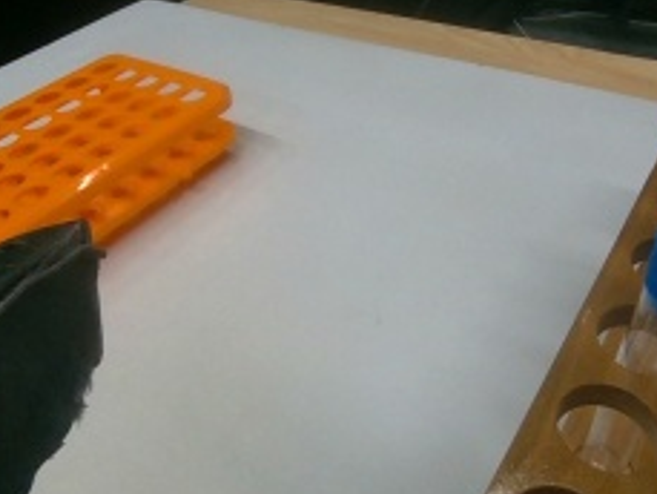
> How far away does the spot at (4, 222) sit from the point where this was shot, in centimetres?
Depth: 30.5 cm.
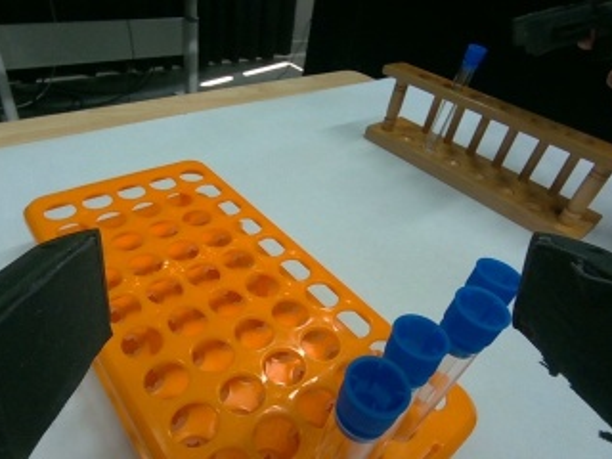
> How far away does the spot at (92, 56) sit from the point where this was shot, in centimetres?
Depth: 156.8 cm.
